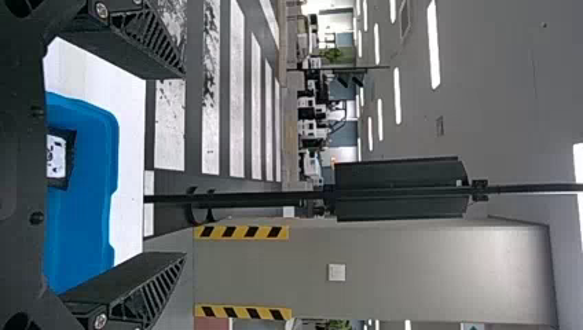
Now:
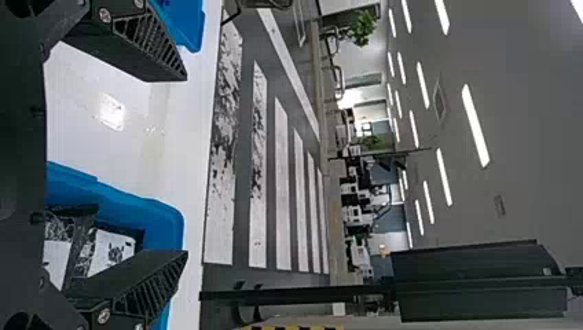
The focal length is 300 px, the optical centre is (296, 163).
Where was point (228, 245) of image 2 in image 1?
[180, 152]
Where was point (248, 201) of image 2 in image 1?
[199, 109]
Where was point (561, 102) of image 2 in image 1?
[513, 29]
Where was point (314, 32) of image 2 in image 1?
out of view
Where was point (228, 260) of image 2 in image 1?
[180, 166]
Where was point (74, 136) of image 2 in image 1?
out of view
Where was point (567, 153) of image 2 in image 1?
[504, 81]
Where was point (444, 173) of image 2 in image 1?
[398, 93]
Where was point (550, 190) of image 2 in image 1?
[483, 115]
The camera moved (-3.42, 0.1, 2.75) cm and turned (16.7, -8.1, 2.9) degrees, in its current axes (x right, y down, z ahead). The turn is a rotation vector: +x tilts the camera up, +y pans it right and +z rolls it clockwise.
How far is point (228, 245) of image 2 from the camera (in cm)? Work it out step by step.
In image 1: (180, 152)
Lens distortion: small
Corrected for the turn = (180, 152) rotated by (-16.7, 8.1, -2.9) degrees = (225, 245)
Shift in x = 225 - 228 = -3 px, too small to triangulate
Estimated depth: about 228.6 cm
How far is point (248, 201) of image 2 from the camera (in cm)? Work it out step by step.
In image 1: (199, 109)
Lens distortion: small
Corrected for the turn = (199, 109) rotated by (-16.7, 8.1, -2.9) degrees = (245, 201)
Shift in x = 245 - 248 = -3 px, too small to triangulate
Estimated depth: about 273.3 cm
